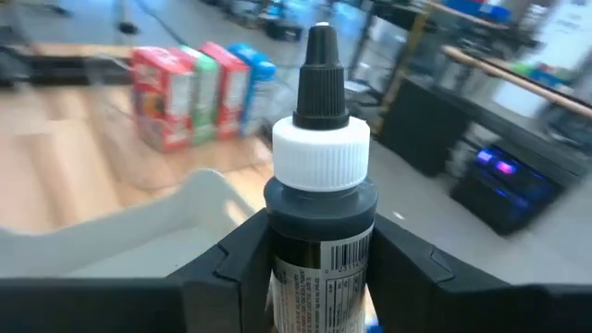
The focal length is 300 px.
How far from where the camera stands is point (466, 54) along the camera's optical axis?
228.7 centimetres

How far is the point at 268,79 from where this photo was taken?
0.462m

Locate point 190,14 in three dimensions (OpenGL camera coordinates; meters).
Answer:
(-1.355, 2.008, -3.896)

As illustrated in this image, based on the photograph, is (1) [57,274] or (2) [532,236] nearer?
(1) [57,274]

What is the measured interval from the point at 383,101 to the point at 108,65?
2.379 m

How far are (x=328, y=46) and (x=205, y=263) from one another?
61mm

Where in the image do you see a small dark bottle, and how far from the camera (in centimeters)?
[320,200], 8.1 centimeters

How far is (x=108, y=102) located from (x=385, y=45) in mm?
3557

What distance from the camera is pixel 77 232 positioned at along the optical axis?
246 mm

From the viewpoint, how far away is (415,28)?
2.346 meters

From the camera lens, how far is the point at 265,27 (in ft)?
13.625

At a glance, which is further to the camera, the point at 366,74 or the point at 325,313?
the point at 366,74

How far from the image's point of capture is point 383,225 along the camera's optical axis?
8.8 centimetres

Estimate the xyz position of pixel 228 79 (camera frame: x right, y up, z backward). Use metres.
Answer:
(-0.092, 0.125, -0.421)

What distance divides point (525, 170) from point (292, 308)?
7.323 ft

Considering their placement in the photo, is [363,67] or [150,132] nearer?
[150,132]

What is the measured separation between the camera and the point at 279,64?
3.384 m

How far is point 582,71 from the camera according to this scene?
2.008 metres
